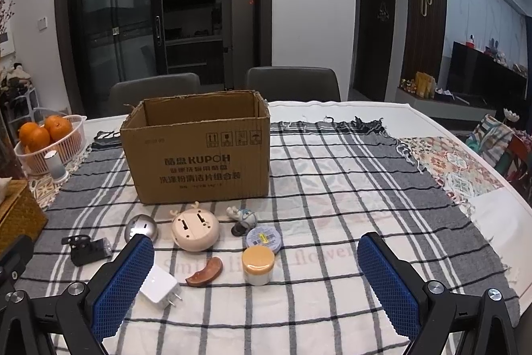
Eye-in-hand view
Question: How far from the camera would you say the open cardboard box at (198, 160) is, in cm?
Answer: 37.3

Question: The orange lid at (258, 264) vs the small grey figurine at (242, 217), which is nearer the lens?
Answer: orange lid

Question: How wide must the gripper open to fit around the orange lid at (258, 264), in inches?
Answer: 1.6

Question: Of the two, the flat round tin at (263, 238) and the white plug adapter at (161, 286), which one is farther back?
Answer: flat round tin

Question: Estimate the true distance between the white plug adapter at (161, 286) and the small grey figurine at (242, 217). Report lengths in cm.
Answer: 15.9

